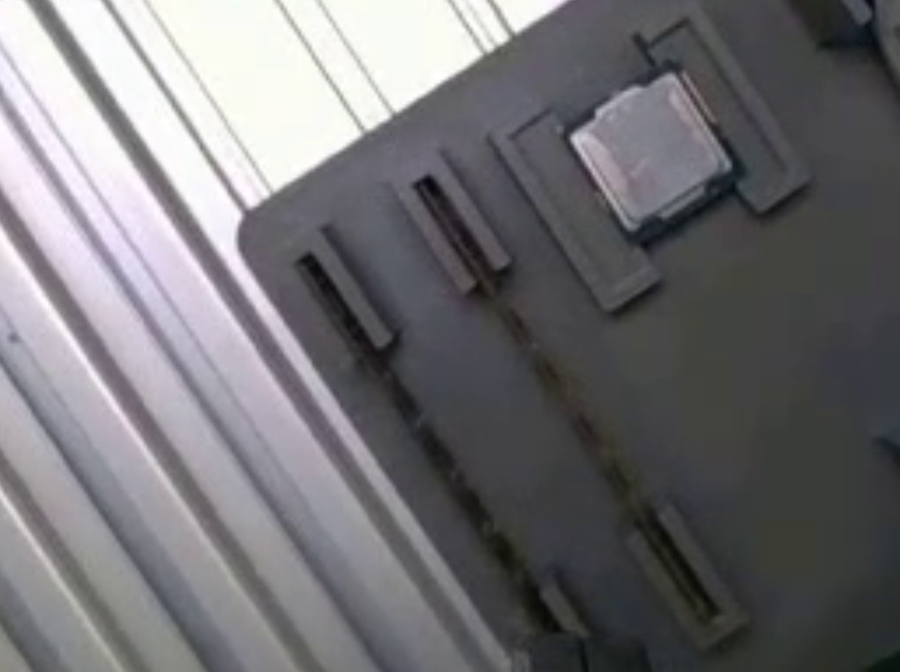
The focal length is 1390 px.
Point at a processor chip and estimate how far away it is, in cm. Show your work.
Pixel: (646, 148)
Opposite edges: (619, 97), (688, 211)
Span in the image = √((688 − 619)² + (211 − 97)²) = 133 px
Physical span ≈ 3.4 cm
Depth = focal length × physical span / span in the image = 1390 × 3.4 / 133 = 35.5 cm
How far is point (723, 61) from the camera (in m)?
0.358
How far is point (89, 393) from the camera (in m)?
0.374
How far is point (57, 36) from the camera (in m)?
0.374
